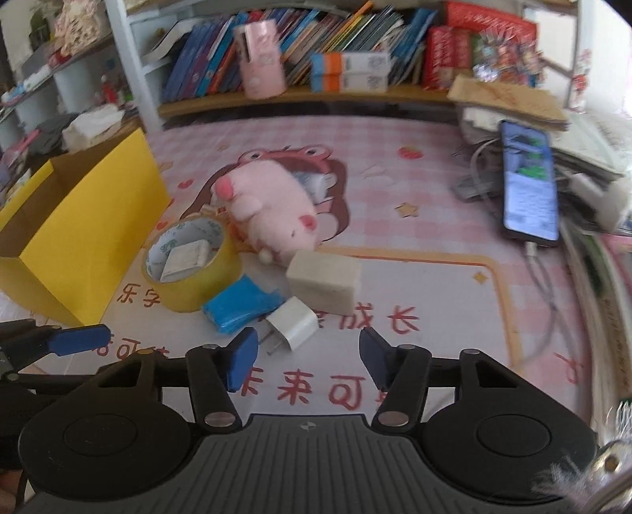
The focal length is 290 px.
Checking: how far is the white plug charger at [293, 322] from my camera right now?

About 208 mm.

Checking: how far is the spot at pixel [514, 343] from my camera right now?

About 194 mm.

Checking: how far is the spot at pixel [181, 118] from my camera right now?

About 635 mm.

